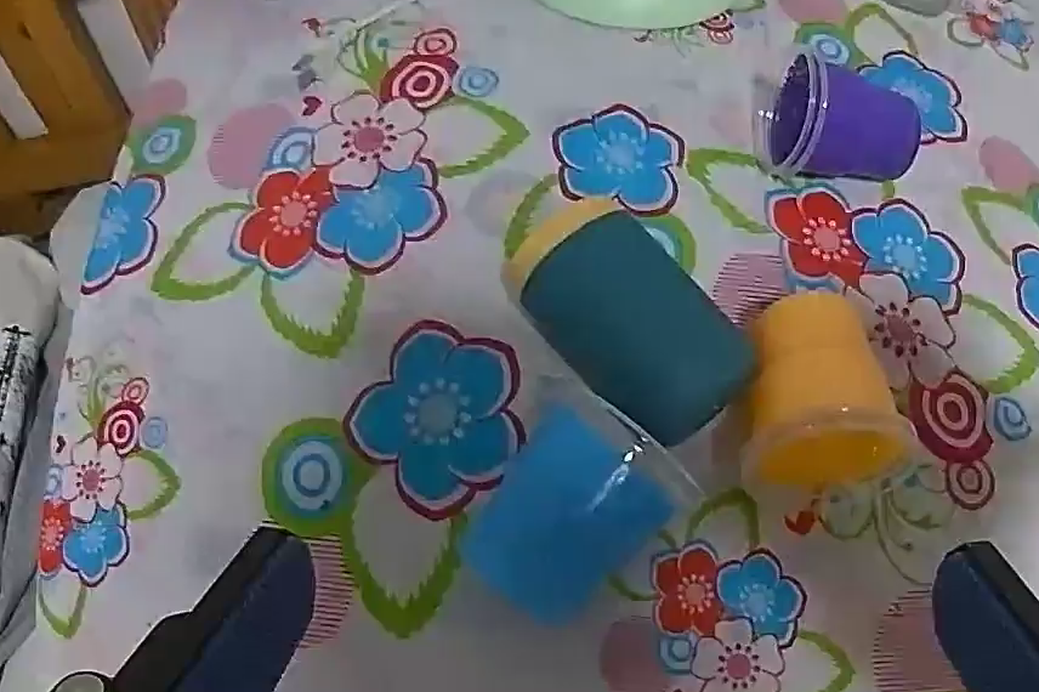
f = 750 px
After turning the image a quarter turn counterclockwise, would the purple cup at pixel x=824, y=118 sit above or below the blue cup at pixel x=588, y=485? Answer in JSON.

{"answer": "above"}

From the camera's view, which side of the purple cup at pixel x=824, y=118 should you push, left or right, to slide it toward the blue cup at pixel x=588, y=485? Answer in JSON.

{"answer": "right"}

